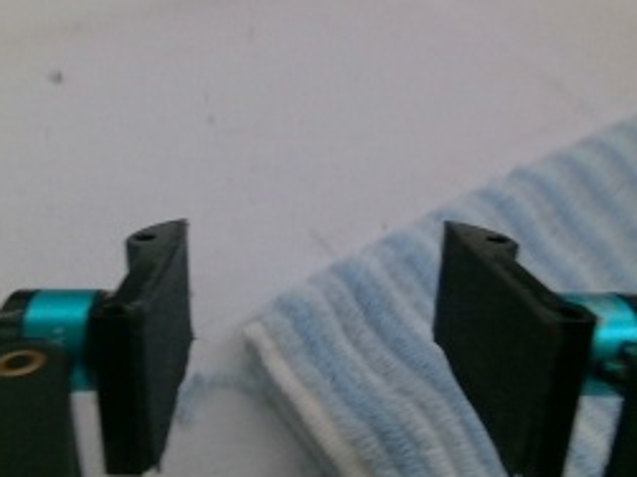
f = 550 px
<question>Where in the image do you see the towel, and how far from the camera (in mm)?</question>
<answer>(397, 379), 132 millimeters</answer>
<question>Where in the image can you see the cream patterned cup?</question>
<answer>No cream patterned cup in view, so I can't say.</answer>
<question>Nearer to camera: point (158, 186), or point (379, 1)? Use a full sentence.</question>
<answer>Of point (158, 186) and point (379, 1), the shallower in depth is point (158, 186).</answer>
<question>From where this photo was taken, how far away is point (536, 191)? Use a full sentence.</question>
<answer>Seen from the camera, point (536, 191) lies at a depth of 200 millimeters.</answer>
